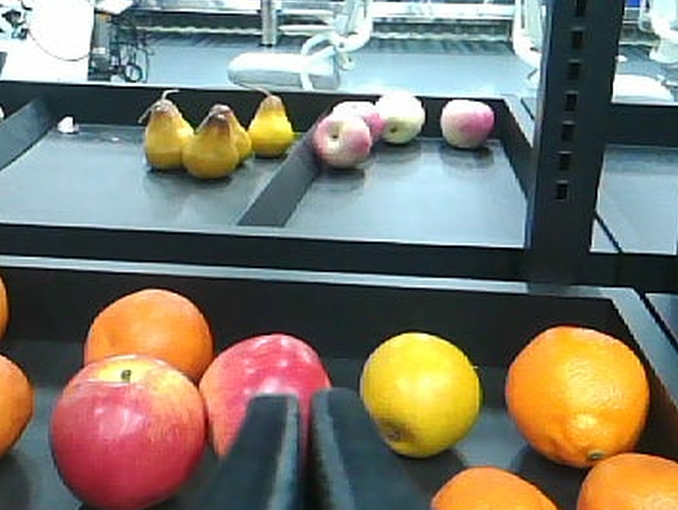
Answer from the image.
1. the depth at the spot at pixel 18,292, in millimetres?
About 805 millimetres
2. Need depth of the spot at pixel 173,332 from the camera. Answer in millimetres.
About 684 millimetres
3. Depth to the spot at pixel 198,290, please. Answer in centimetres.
About 79.7 centimetres
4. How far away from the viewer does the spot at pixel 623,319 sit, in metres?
About 0.745 metres
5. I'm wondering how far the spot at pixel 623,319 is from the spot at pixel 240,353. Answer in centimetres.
About 31.2 centimetres
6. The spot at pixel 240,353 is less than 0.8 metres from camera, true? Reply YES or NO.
YES
